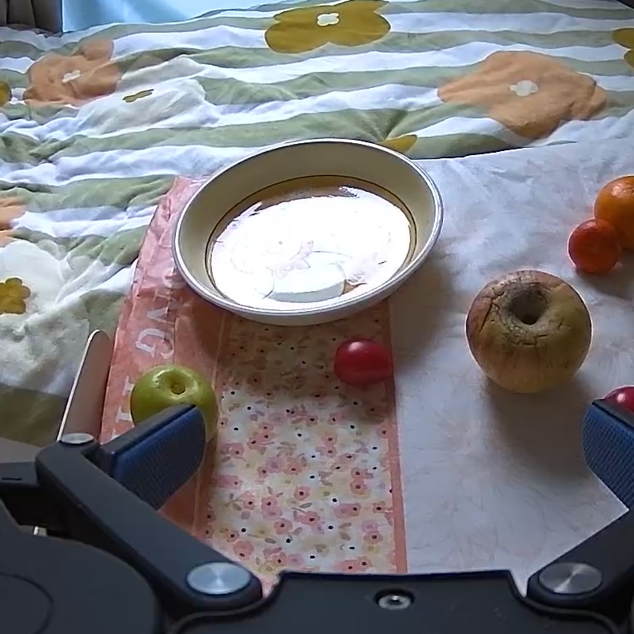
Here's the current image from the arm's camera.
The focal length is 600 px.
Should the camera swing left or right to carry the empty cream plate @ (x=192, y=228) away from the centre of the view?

right

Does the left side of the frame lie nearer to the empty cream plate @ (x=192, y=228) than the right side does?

yes

